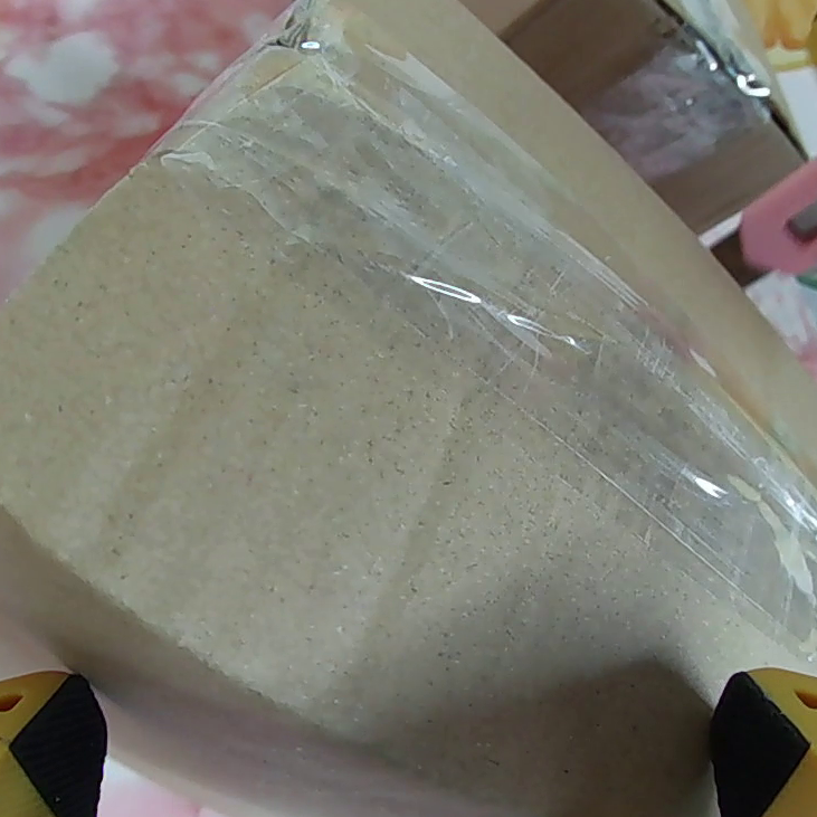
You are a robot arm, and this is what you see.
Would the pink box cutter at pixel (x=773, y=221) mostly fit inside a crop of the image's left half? no
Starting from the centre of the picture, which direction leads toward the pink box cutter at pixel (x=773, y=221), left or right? right
